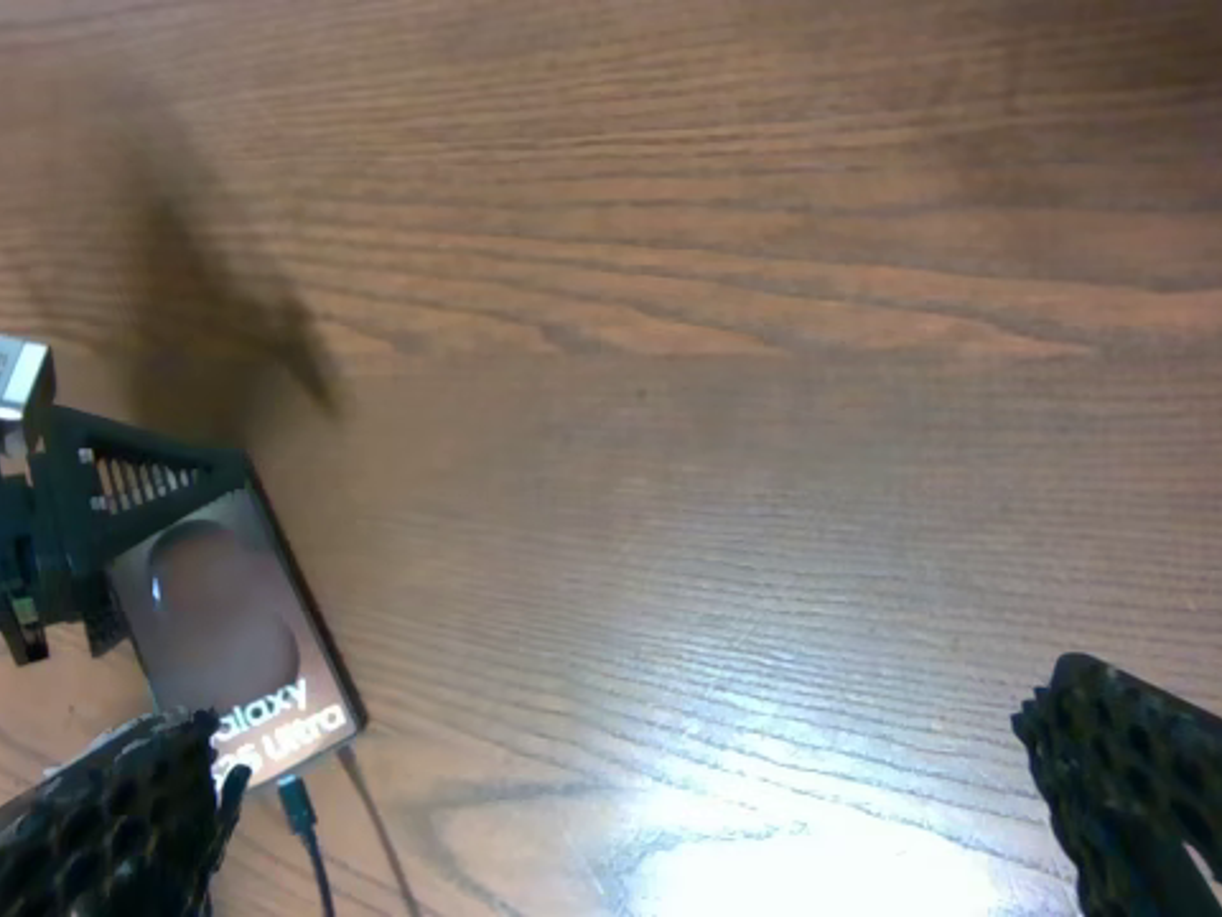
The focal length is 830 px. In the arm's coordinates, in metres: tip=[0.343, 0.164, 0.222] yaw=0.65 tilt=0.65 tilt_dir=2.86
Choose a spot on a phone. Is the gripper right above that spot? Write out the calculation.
Phone: pixel (230, 635)
Where the gripper would land: (853, 595)
Gap right in the image ≈ -0.290 m
Gap up in the image ≈ -0.032 m
Image right, in the arm's axes = (cos(yaw), sin(yaw)) = (cos(0.65), sin(0.65)) = (0.796, 0.605)
Image up, in the arm's axes = (-sin(yaw), cos(yaw)) = (-0.605, 0.796)
Move = gap right × image right + gap up × image up = -0.290 × (0.796, 0.605) + (-0.032) × (-0.605, 0.796) = (-0.211, -0.201) m
Goal = tip + move = (0.343, 0.164) + (-0.211, -0.201) = (0.132, -0.037) m
Distance to move = √((-0.211)² + (-0.201)²) = 0.291 m
Lined up (within 0.02 m)? 0.291 ≥ 0.02, so no
